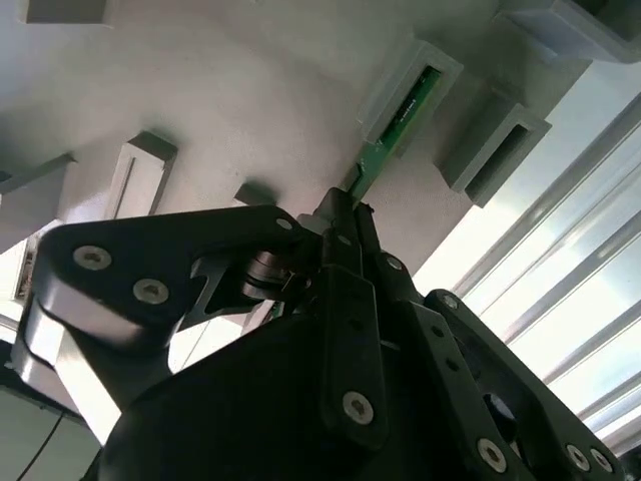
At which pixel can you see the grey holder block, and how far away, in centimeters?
[388, 88], 13.9 centimeters

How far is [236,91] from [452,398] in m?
0.13

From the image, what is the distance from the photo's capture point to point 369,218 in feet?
0.50

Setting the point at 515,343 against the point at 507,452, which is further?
the point at 515,343

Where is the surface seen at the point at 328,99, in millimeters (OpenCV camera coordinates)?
(3, -52, 151)

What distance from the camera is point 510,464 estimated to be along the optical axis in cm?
6.6

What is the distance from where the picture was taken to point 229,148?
16.3cm

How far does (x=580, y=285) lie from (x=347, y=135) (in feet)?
0.44

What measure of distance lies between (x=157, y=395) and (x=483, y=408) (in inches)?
2.37

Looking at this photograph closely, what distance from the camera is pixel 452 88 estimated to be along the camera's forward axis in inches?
5.74

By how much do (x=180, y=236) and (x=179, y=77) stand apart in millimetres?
88

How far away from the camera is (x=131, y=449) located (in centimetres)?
5.3

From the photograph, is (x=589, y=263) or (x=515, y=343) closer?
(x=589, y=263)

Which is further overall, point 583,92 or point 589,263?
point 589,263

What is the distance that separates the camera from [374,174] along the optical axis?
0.487 feet

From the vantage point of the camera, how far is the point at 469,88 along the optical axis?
5.72 inches

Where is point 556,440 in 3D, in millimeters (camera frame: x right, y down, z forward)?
(50, 43, 83)

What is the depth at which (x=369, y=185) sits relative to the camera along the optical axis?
0.501 feet
